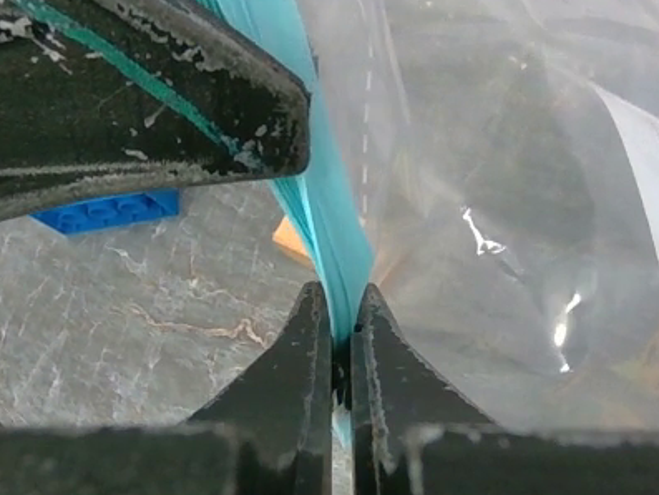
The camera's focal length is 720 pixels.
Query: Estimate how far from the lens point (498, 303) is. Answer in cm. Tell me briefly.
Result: Depth: 30.2 cm.
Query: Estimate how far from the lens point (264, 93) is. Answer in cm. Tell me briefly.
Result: Depth: 9.0 cm.
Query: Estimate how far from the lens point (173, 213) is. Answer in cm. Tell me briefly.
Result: Depth: 35.3 cm.
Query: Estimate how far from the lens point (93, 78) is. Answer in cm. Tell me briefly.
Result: Depth: 8.5 cm.
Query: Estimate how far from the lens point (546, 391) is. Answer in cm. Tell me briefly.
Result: Depth: 28.6 cm.
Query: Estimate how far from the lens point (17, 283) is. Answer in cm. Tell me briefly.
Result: Depth: 37.0 cm.
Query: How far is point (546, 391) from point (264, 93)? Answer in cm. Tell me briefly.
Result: Approximately 23.1 cm.
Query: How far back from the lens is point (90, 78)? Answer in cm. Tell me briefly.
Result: Its depth is about 8.5 cm.
